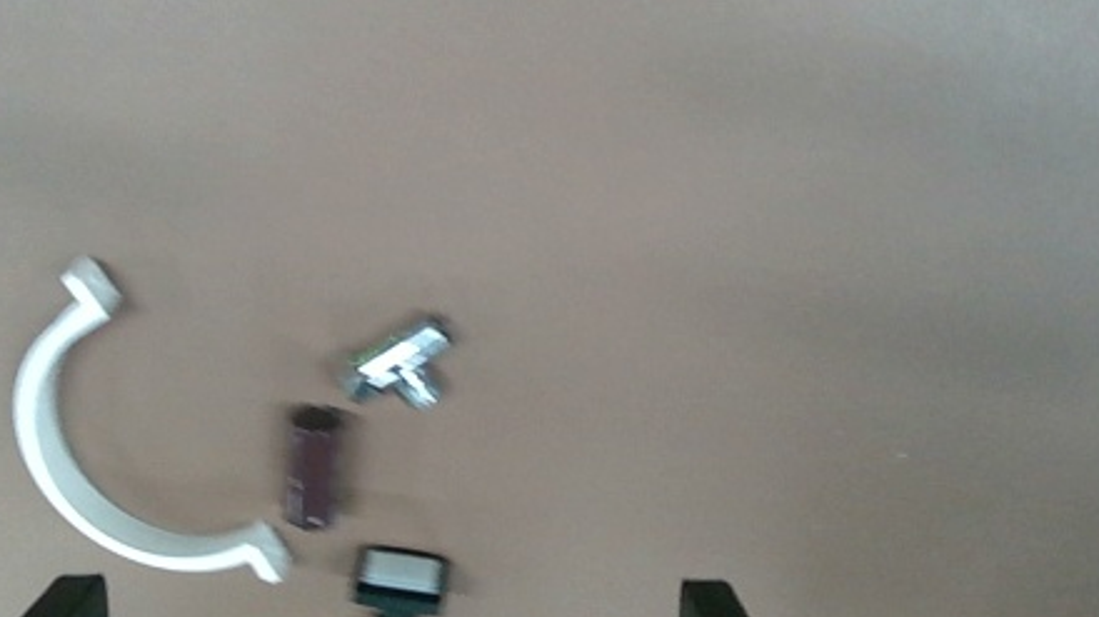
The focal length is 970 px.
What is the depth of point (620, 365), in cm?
50.1
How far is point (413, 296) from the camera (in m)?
0.497
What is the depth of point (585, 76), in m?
0.457
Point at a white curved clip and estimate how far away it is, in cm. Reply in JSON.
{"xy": [51, 455], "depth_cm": 52.7}
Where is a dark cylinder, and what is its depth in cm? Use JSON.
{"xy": [318, 460], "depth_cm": 50.5}
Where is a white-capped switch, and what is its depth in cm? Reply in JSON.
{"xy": [398, 585], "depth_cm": 52.0}
